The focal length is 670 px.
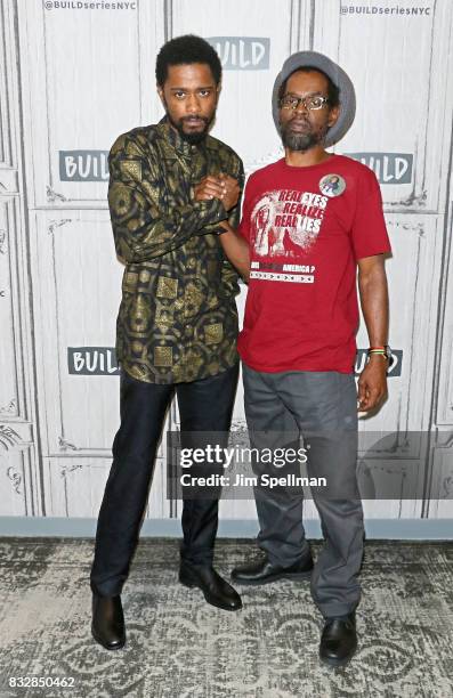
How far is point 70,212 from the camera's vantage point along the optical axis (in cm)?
291

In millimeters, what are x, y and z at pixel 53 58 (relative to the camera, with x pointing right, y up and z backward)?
(-718, 1202, -2770)

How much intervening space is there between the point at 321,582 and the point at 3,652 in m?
1.15

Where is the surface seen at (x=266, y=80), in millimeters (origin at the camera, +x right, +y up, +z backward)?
(167, 1123, -2795)

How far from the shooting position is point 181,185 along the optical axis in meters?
2.29

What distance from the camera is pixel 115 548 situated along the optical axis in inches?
92.9

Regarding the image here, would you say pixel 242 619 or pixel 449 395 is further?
pixel 449 395

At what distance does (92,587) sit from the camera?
2.43m

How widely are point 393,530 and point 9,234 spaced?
226 cm

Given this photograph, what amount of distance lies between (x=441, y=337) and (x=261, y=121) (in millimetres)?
1252

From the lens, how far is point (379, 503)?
127 inches

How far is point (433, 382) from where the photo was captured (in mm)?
3102

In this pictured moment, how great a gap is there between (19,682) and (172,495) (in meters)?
1.17

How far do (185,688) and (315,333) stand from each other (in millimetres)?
1252

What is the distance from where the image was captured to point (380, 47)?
2760 mm

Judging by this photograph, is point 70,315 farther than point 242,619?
Yes

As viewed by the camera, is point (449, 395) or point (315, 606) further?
point (449, 395)

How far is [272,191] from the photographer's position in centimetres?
234

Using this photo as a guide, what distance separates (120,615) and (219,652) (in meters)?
0.38

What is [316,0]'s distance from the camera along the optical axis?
272 cm

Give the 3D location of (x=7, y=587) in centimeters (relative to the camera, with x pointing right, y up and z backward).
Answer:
(-90, -98, -275)
